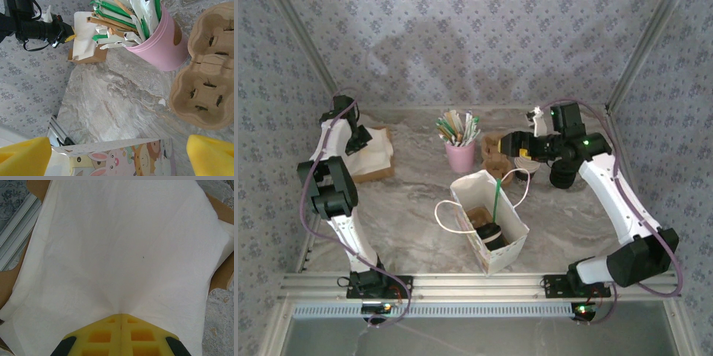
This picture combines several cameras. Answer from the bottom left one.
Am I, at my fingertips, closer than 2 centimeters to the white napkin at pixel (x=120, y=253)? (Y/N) N.
